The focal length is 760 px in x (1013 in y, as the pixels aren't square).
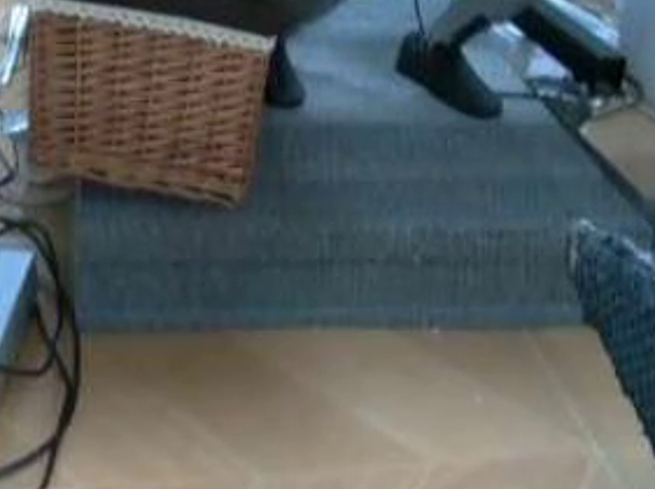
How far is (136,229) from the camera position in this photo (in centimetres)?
94.2

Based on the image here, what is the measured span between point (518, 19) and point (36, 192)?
3.319 ft

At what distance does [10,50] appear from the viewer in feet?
5.062

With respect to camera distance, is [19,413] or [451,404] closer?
[19,413]

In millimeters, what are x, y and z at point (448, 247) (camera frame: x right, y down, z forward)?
(153, 2, 1048)

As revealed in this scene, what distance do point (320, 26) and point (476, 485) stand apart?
0.819 metres

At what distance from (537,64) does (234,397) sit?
0.933m

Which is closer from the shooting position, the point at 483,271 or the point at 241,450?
the point at 241,450

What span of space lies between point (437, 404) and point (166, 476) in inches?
13.81

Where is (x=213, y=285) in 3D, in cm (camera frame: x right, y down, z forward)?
(-15.1, 3.9, 98.6)

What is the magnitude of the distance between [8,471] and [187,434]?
0.209m

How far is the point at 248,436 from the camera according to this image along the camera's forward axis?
893 millimetres

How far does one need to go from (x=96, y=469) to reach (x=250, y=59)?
41.2 cm

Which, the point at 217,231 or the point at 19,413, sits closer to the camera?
the point at 19,413

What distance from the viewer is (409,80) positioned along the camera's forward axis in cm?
137.1

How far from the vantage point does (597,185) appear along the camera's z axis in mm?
1191

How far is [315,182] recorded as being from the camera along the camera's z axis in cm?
107.8

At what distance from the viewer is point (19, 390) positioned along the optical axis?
2.856ft

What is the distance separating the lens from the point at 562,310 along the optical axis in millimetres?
1126

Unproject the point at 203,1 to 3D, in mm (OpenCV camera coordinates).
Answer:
(-146, -218, 882)

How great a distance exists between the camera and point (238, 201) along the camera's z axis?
3.312 feet
